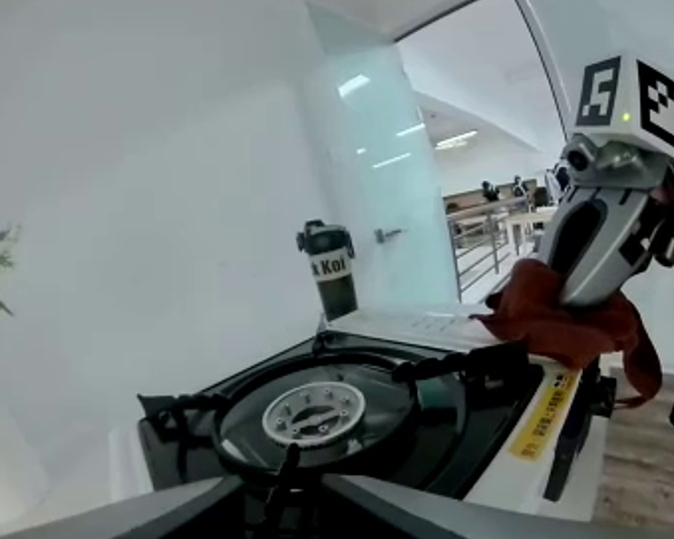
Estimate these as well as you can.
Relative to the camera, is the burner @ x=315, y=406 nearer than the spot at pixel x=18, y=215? yes
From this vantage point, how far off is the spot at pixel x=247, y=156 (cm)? Depth: 116 centimeters.
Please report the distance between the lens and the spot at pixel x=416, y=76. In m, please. That's 2.21 meters.
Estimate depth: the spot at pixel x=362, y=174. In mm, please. 1602 millimeters.
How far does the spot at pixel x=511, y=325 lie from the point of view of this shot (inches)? Around 8 inches.
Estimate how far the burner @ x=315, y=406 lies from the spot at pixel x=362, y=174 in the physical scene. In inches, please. Close to 61 inches.
